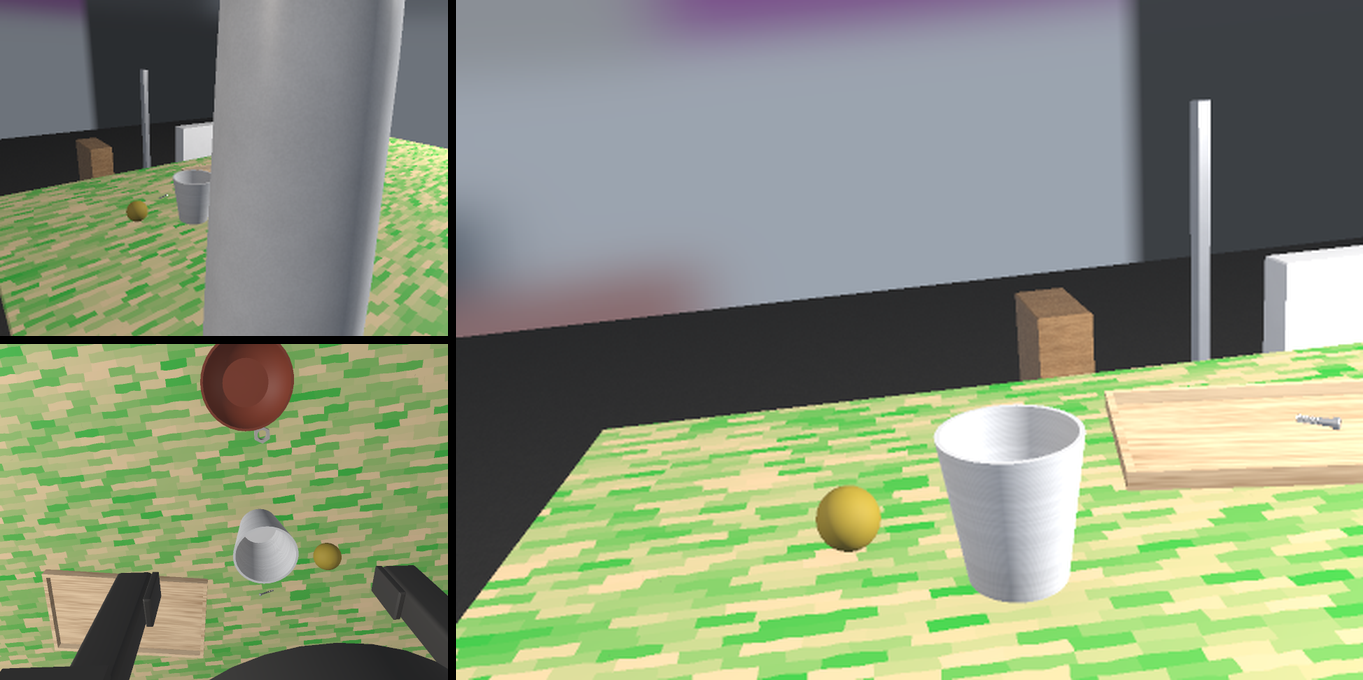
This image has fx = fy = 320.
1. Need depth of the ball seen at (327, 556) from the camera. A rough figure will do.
45 centimeters
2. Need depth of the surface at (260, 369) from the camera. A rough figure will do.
39 centimeters
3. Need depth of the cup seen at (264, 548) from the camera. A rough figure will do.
47 centimeters
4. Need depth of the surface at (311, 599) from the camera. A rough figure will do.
53 centimeters
